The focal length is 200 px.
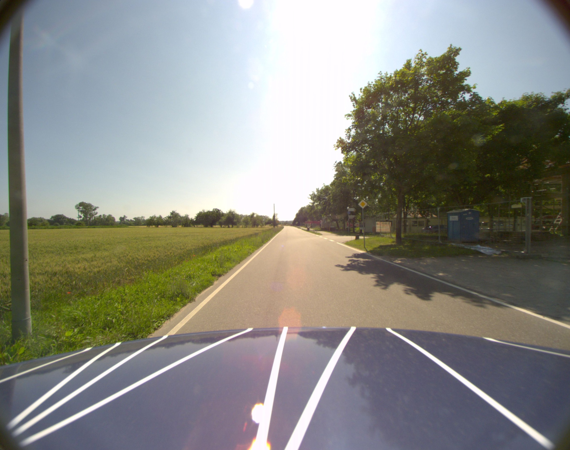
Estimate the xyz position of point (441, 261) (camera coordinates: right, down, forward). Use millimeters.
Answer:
(6102, 1340, 7838)

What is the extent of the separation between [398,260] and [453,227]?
7.98 meters

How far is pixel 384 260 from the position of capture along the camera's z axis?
9131 mm

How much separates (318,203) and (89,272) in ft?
177

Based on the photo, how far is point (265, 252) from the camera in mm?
12388

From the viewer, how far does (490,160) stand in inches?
442

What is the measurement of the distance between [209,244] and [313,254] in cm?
604

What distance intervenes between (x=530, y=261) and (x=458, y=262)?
6.10 feet

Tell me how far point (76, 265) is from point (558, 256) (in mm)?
17363

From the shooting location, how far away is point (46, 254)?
8461 mm

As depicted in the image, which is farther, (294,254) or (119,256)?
(294,254)

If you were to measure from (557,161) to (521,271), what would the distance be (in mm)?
11076

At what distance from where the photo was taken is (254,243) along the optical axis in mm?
14397

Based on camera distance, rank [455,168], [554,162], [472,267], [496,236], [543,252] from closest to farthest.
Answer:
[472,267]
[455,168]
[543,252]
[554,162]
[496,236]

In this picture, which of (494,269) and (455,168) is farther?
(455,168)

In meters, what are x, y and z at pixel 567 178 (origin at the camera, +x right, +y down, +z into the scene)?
(19.81, -3.41, 14.07)

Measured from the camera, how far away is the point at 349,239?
19.8m

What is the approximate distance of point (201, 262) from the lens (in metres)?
8.29

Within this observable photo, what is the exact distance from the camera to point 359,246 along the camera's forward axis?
13.6m

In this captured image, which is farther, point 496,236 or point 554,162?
point 496,236

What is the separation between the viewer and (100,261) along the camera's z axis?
626cm

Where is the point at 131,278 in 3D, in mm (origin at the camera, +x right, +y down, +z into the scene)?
(-4260, 1422, 5518)

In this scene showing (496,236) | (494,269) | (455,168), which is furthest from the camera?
(496,236)
